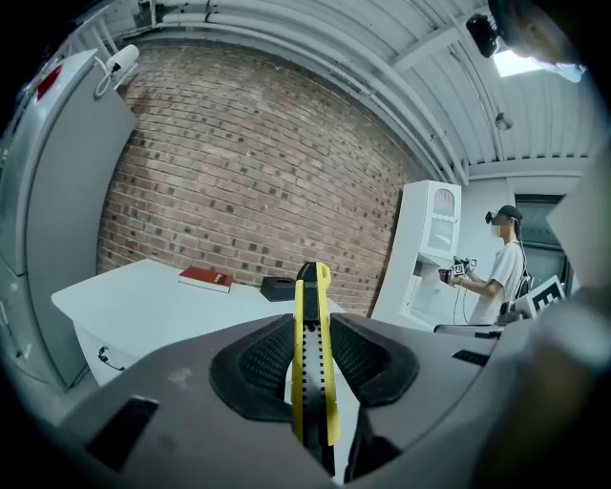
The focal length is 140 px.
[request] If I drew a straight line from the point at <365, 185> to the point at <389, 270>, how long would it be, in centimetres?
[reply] It comes to 74.7 centimetres.
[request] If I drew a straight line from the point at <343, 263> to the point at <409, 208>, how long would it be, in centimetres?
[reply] It comes to 78.1 centimetres.
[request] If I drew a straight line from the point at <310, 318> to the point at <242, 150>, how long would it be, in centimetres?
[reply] It comes to 92.4 centimetres.
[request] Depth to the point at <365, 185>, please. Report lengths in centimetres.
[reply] 106.7 centimetres, roughly.
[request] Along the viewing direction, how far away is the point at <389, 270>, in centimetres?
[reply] I'd estimate 113.8 centimetres.
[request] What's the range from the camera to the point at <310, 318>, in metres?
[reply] It's about 0.115 metres away.
